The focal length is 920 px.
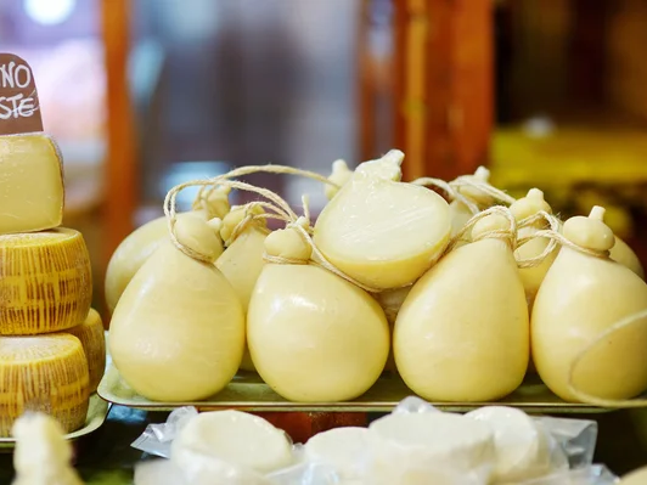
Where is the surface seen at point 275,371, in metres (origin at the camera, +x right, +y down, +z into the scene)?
(-0.06, 0.15, 1.07)

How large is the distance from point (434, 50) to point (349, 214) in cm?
211

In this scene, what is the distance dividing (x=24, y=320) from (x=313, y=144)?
3.12 metres

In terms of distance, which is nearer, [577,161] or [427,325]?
[427,325]

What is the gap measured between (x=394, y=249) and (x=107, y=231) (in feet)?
8.82

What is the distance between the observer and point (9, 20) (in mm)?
3648

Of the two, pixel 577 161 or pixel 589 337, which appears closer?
pixel 589 337

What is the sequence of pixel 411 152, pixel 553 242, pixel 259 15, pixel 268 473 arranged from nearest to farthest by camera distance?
pixel 268 473
pixel 553 242
pixel 411 152
pixel 259 15

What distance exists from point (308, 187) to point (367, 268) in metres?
2.98

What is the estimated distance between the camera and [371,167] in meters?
1.16

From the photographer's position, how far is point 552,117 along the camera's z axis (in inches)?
153

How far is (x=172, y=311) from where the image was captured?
42.2 inches

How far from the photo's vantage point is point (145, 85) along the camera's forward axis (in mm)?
3731

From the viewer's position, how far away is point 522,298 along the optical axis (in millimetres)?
1080

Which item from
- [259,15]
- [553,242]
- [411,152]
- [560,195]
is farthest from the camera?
[259,15]

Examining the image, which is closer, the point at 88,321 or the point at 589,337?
the point at 589,337

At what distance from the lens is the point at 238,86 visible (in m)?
4.08

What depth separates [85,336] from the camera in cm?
121

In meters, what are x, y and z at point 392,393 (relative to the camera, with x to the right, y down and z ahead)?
(0.08, 0.18, 1.12)

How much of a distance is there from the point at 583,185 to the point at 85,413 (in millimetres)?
2073

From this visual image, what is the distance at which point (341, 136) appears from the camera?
4.08 meters

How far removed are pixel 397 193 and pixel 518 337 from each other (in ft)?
0.74

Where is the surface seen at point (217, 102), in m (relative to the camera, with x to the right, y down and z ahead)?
(-0.47, -0.62, 4.07)
